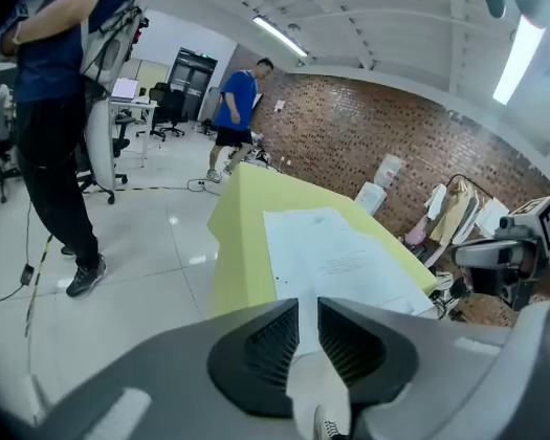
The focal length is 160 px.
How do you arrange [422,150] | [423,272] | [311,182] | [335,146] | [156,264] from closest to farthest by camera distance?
[423,272] → [156,264] → [422,150] → [335,146] → [311,182]

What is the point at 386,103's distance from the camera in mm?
1792

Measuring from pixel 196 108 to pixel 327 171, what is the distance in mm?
5383

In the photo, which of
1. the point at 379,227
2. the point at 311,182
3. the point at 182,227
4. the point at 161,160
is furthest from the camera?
the point at 311,182

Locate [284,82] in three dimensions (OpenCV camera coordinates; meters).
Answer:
(0.111, -3.570, 3.370)

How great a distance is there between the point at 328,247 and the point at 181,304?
2.882 ft

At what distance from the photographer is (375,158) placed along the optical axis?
205.1 centimetres

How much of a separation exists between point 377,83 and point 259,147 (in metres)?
2.90

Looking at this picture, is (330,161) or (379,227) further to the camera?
(330,161)

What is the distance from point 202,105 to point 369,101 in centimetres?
551.0

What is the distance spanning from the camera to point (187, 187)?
1725 mm

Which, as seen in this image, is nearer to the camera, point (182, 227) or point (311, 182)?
point (182, 227)

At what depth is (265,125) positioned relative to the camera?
3.93 meters

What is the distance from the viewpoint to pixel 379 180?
184.7 cm

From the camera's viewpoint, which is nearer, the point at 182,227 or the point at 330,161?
the point at 182,227

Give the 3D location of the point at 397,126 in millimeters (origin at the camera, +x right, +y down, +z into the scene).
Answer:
(1769, -1444, 1730)

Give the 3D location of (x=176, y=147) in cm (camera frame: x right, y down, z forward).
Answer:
(-191.1, -137.1, 272.4)

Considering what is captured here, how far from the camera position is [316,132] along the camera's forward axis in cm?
280.1

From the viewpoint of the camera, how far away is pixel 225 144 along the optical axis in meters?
1.84

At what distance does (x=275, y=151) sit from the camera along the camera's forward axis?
3.69m

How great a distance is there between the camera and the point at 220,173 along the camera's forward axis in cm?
239.4

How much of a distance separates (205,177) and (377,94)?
2983mm

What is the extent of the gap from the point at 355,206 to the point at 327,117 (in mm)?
2757
